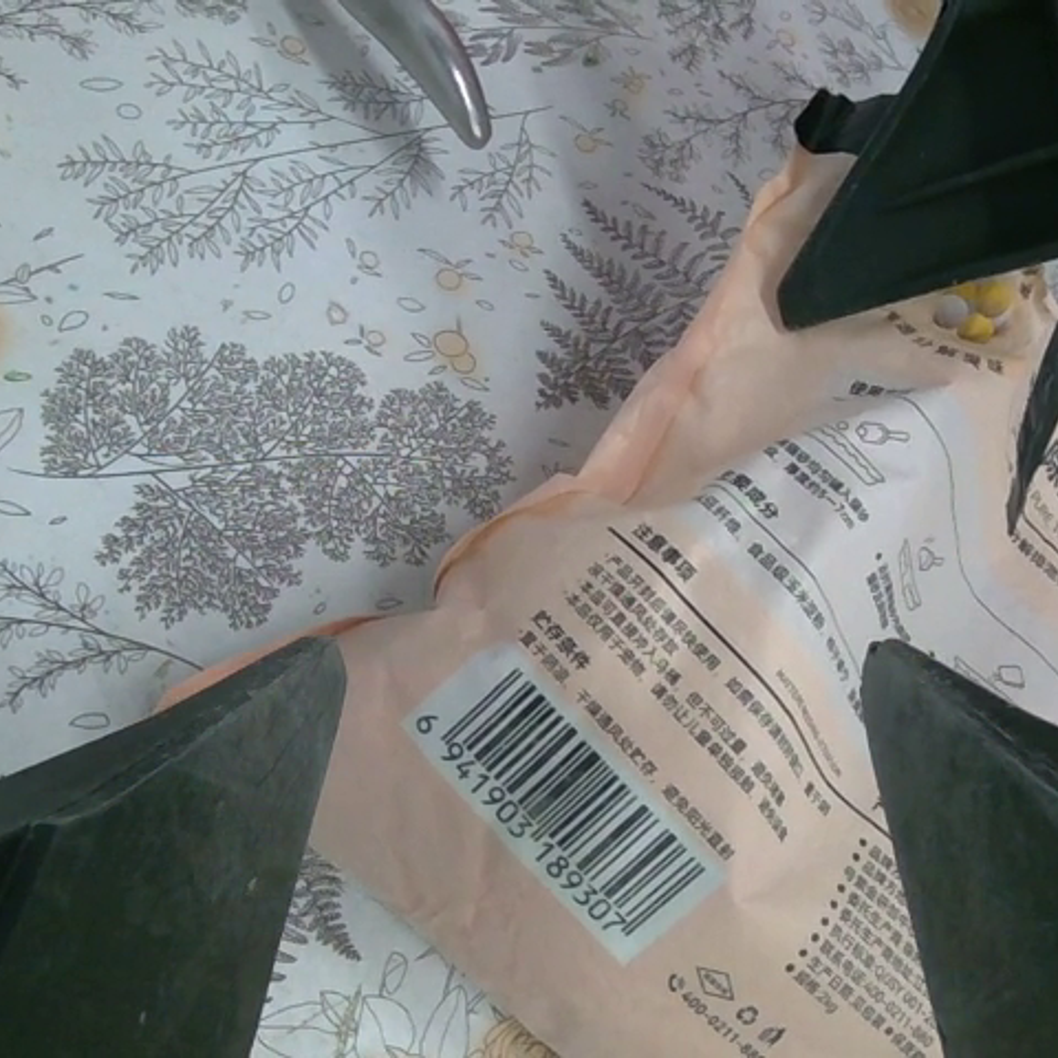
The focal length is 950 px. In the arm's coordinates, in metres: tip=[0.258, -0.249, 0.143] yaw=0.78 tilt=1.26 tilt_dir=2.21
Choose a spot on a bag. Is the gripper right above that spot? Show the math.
Bag: pixel (602, 814)
Spot straight below the gripper: (482, 723)
Offset right in the image ≈ 0.026 m
Offset up in the image ≈ -0.019 m
Image right, in the arm's axes = (cos(yaw), sin(yaw)) = (cos(0.78), sin(0.78)) = (0.711, 0.703)
Image up, in the arm's axes = (-sin(yaw), cos(yaw)) = (-0.703, 0.711)
Move = offset right * image right + offset up * image up = 0.026 * (0.711, 0.703) + (-0.019) * (-0.703, 0.711) = (0.032, 0.005) m
New position = tip + move = (0.258, -0.249) + (0.032, 0.005) = (0.290, -0.244) m
Distance to move = sqrt(0.032^2 + 0.005^2) = 0.032 m
Lined up (within 0.02 m)? 0.032 >= 0.02, so no
